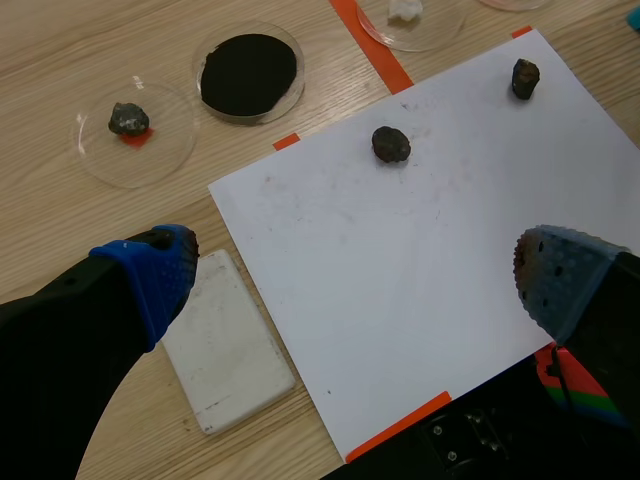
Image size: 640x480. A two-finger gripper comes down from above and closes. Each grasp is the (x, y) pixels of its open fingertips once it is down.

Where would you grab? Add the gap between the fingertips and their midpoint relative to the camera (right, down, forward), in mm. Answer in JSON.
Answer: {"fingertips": [[497, 85], [544, 81]], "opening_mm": 38, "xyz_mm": [155, -129, 305]}

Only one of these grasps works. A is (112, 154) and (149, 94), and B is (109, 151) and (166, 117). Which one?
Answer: A

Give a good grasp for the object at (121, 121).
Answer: [[102, 143], [157, 105]]

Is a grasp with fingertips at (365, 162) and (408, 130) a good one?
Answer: Yes

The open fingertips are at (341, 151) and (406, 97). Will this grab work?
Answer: No

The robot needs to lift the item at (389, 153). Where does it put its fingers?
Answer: [[368, 166], [410, 131]]

